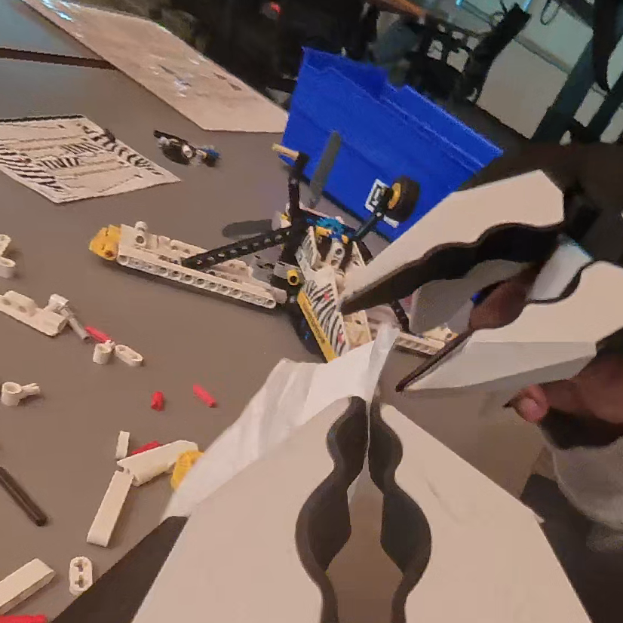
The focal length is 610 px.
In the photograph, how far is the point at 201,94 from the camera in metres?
0.807

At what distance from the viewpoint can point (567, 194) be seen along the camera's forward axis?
239mm

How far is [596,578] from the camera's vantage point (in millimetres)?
74

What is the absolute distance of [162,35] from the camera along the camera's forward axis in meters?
0.952

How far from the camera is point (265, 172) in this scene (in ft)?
2.259

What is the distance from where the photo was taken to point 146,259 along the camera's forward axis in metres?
0.416

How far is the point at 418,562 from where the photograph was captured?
3.47 inches
